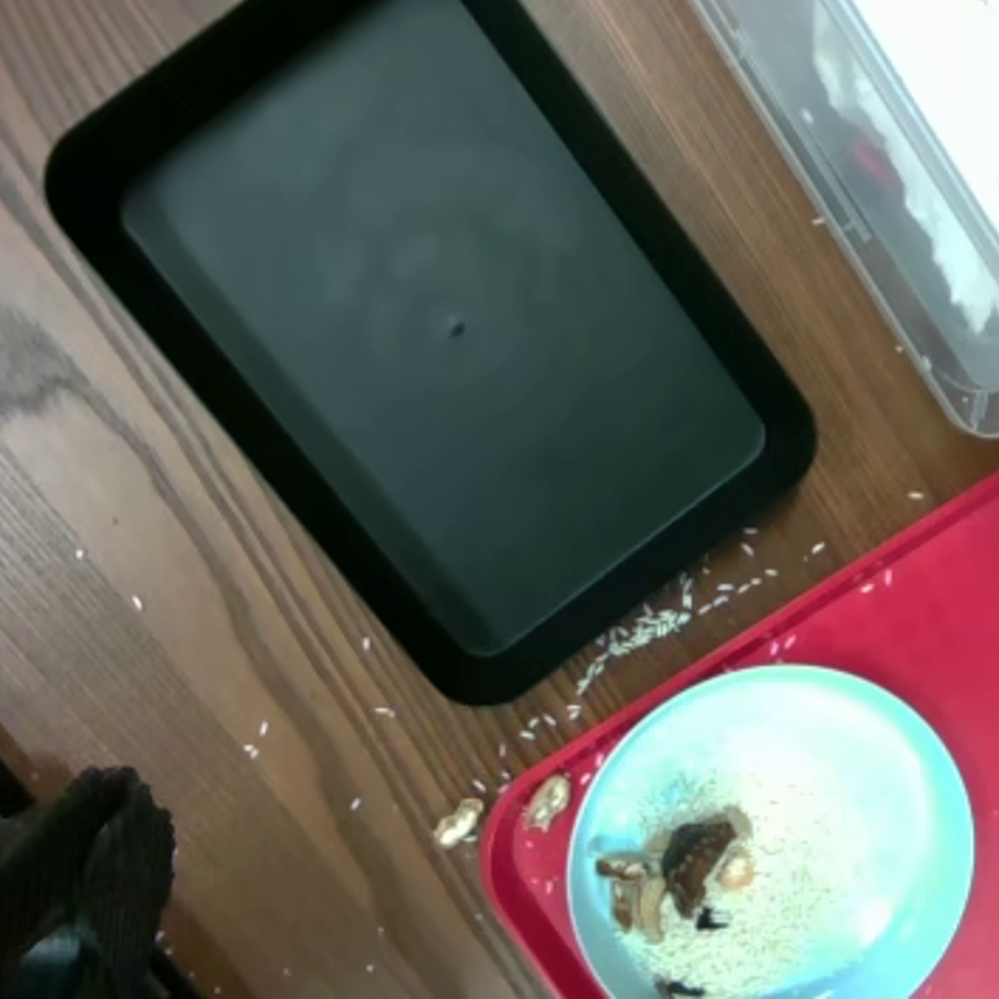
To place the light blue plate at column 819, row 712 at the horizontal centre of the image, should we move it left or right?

left

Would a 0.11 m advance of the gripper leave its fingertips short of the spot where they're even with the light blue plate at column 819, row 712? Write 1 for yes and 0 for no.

1

